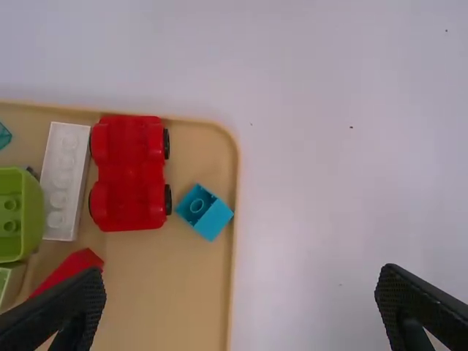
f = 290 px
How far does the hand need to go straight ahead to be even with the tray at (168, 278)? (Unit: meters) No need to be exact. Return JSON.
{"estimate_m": 0.12}
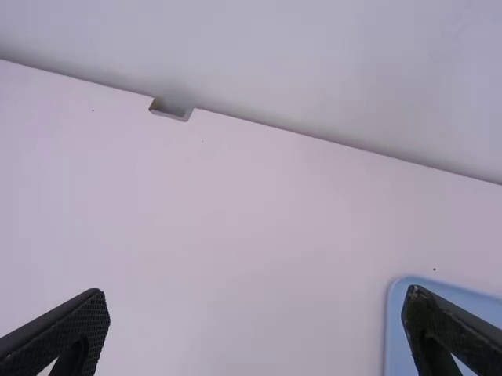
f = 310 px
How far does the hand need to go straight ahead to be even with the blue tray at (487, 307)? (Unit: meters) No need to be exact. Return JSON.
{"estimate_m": 0.20}
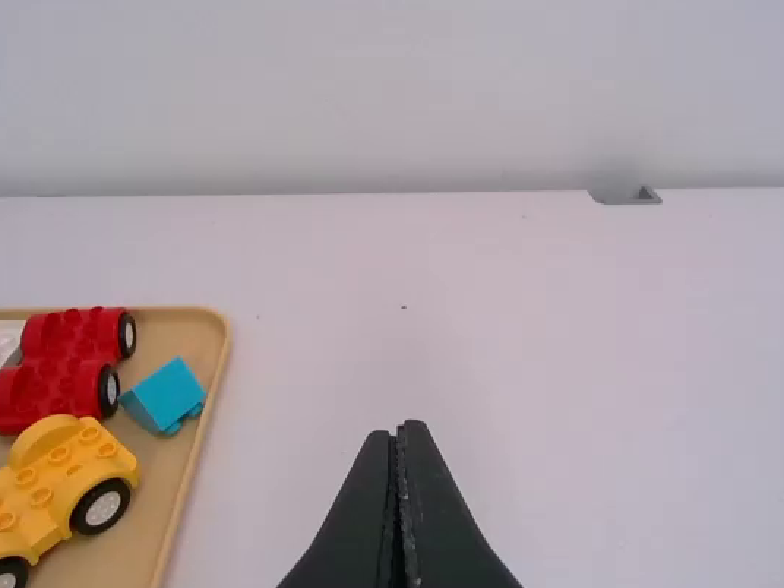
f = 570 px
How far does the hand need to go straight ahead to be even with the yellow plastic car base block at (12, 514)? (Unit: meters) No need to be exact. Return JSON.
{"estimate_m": 0.10}
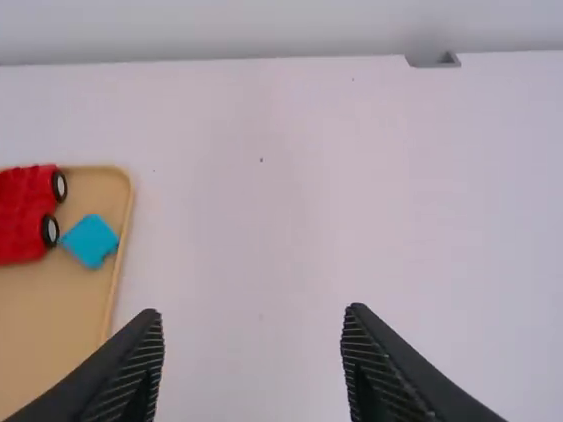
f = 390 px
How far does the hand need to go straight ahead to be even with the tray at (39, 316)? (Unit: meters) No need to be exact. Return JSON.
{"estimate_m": 0.14}
